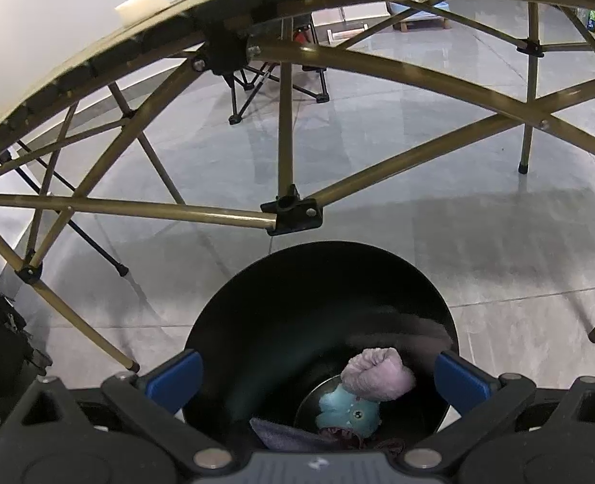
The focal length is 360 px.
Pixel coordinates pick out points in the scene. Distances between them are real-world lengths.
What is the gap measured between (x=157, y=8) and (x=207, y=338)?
35.4 cm

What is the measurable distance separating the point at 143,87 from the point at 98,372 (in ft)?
6.064

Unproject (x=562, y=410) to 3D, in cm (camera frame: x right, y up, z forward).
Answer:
(6.0, -3.7, 5.8)

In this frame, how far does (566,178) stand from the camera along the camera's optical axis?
637 mm

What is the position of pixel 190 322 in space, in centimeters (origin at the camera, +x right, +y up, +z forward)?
(-20.8, -15.1, 65.5)

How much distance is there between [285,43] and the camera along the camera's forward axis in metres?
0.186

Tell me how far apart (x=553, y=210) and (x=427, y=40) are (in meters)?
1.182

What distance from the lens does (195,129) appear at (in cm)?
125.0

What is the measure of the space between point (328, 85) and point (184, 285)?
2.916ft

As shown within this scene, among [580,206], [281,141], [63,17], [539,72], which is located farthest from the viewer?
[63,17]

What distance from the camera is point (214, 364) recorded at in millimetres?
309

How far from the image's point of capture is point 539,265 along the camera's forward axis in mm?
524

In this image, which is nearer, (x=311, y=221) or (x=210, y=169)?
(x=311, y=221)

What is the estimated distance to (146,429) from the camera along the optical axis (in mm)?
62

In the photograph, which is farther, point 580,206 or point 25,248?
point 25,248

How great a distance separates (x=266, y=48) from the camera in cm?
18.6

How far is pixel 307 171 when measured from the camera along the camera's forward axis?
2.859 feet
